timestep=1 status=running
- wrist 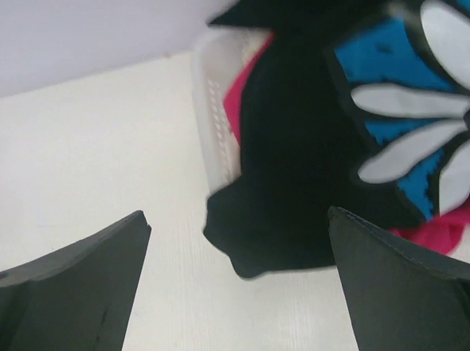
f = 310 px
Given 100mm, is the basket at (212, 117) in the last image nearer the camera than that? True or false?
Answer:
false
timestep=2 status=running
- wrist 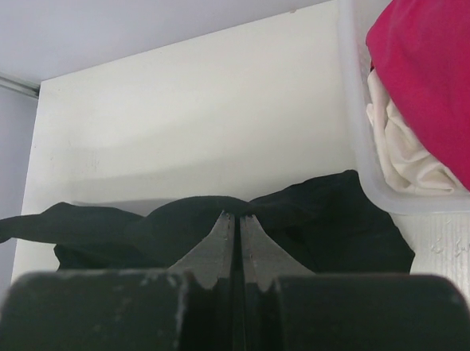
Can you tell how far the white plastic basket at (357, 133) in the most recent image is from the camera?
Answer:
From where the picture was taken, the white plastic basket at (357, 133) in the most recent image is about 288mm away.
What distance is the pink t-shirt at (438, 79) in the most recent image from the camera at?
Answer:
The distance from the camera to the pink t-shirt at (438, 79) in the most recent image is 238mm.
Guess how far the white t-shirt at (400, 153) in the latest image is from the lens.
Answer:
Seen from the camera, the white t-shirt at (400, 153) in the latest image lies at a depth of 277mm.
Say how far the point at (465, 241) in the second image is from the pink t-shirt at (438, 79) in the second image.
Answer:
distance from the point at (465, 241) in the second image to the pink t-shirt at (438, 79) in the second image is roughly 182mm
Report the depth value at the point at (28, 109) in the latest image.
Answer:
The image puts the point at (28, 109) in the latest image at a depth of 872mm.
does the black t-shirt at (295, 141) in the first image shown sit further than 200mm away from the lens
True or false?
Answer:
true
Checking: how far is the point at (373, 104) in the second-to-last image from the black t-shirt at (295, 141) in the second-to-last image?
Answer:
Measured in 3D, the distance from the point at (373, 104) in the second-to-last image to the black t-shirt at (295, 141) in the second-to-last image is 62mm.
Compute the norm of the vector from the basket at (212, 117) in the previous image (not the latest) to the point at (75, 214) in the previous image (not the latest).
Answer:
In the real scene, the basket at (212, 117) in the previous image (not the latest) and the point at (75, 214) in the previous image (not the latest) are separated by 337mm, point to point.
